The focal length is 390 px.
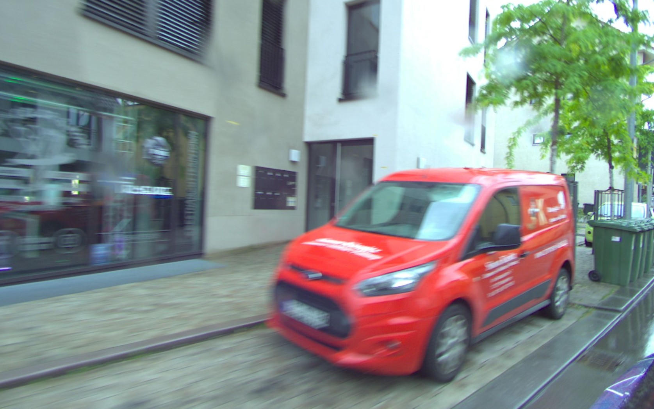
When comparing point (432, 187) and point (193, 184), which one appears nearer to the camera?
point (432, 187)

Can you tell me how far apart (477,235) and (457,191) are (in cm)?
62

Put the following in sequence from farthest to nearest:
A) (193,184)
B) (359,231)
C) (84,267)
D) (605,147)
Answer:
(605,147), (193,184), (84,267), (359,231)

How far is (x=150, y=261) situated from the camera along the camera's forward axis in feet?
21.0

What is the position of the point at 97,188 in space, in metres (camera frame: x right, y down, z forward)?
(-3.40, -0.23, 5.57)

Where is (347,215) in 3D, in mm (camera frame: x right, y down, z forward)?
(234, 118, 4541)

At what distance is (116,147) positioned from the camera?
19.7 feet

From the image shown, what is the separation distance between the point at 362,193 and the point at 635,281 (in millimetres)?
5919

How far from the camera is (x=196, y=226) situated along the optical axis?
299 inches

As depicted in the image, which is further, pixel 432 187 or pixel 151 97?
pixel 151 97

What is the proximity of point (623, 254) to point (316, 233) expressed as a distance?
5998 mm

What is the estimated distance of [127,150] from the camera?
614 centimetres

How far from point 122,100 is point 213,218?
2556mm

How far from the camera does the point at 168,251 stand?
22.5ft

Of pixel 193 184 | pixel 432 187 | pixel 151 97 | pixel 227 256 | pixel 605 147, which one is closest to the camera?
pixel 432 187

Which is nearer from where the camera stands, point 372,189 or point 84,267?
point 372,189

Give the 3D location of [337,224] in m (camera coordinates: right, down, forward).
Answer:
(0.11, 0.21, 4.42)

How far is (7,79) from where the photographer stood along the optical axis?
15.6ft

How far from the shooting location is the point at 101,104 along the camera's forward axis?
5.75 meters

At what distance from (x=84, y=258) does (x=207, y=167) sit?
2.60 m

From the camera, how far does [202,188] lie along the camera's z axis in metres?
7.28

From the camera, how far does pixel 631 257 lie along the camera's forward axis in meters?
6.86

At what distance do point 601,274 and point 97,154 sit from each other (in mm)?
8585
